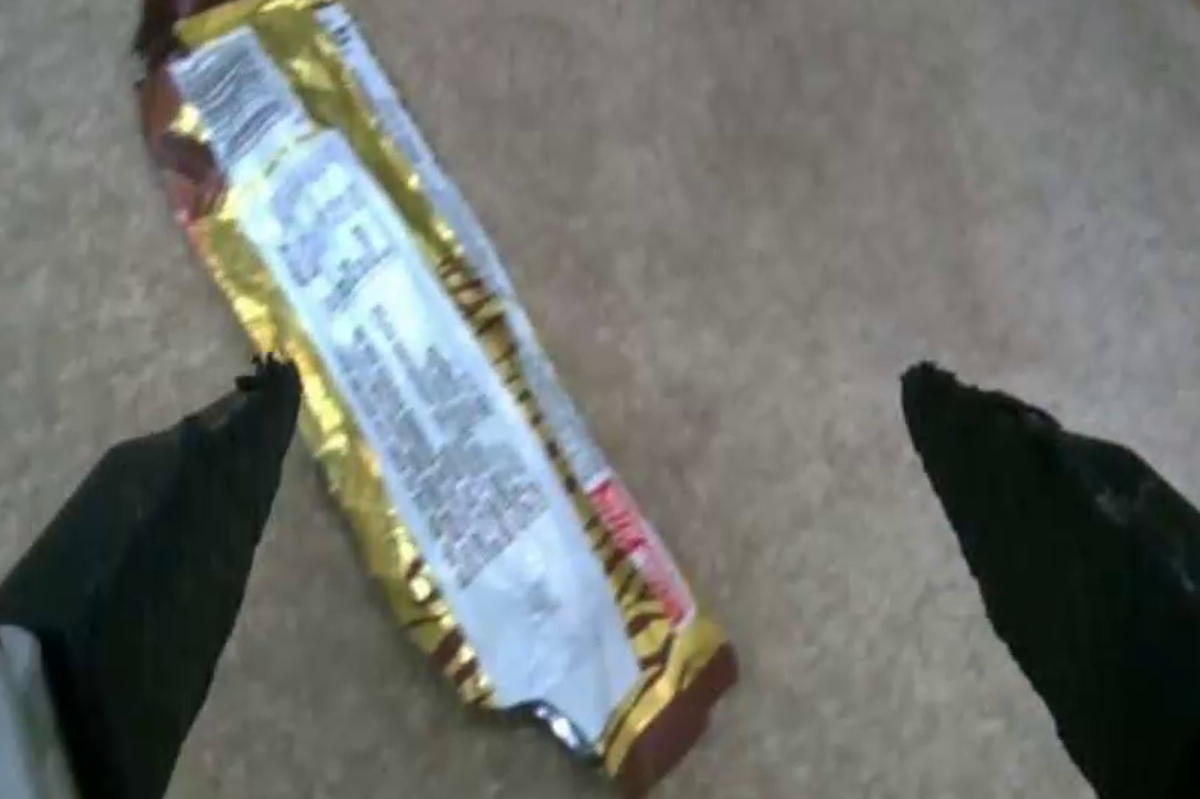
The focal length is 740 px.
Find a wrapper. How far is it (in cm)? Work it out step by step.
Position in the image: (422, 373)
Opposite edges: (308, 442), (526, 315)
Apparent size = sqrt((526 - 308)^2 + (442 - 315)^2) = 252 px
Real size: about 6.3 cm
Distance = focal length * real size / apparent size = 740 * 6.3 / 252 = 18.5 cm
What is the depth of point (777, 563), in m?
0.210
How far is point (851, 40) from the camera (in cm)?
32.4
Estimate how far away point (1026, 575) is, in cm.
9.3
